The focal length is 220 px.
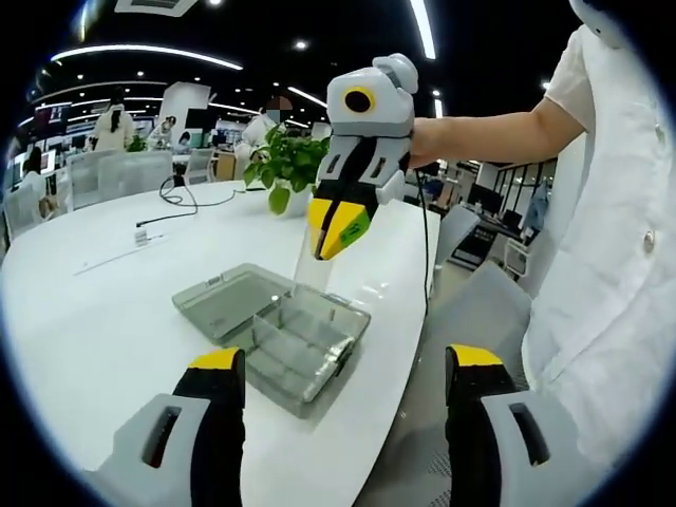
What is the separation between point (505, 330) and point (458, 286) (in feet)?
0.563

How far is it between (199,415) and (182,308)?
245mm

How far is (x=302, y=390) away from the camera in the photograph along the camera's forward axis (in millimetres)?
211

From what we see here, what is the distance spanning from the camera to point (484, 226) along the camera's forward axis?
2515mm

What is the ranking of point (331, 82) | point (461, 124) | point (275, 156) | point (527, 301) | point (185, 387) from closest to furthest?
point (185, 387) < point (331, 82) < point (527, 301) < point (461, 124) < point (275, 156)

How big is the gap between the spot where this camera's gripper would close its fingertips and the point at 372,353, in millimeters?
196

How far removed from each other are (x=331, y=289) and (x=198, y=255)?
0.295 meters

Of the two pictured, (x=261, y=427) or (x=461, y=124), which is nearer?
(x=261, y=427)

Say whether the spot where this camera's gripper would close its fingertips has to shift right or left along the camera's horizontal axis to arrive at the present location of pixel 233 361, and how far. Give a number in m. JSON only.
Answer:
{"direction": "left", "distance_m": 0.054}

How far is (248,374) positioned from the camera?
0.608 ft

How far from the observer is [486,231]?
2.521 metres

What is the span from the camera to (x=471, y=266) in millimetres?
2738

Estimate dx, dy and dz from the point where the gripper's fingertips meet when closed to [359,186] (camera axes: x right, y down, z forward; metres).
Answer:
(0.010, -0.112, 0.060)

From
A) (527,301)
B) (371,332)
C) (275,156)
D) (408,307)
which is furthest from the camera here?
(275,156)

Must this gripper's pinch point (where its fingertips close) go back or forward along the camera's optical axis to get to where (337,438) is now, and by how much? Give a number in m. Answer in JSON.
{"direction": "forward", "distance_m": 0.049}

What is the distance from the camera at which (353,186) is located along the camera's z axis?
0.583ft

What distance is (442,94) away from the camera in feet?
10.636

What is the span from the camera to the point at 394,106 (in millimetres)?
157

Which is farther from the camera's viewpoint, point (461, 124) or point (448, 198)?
point (448, 198)

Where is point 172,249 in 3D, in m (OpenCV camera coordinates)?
(-0.381, -0.006, 0.392)

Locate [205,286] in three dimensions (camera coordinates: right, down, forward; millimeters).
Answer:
(-208, 52, 288)

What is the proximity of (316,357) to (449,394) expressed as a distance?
216 millimetres

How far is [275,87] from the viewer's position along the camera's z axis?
4059mm

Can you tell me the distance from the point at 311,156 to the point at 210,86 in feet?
18.572

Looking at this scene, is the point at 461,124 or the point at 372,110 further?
the point at 461,124

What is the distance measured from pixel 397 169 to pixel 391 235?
66.7 cm

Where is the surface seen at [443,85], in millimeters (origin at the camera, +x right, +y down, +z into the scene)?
(1825, -3057, 2904)
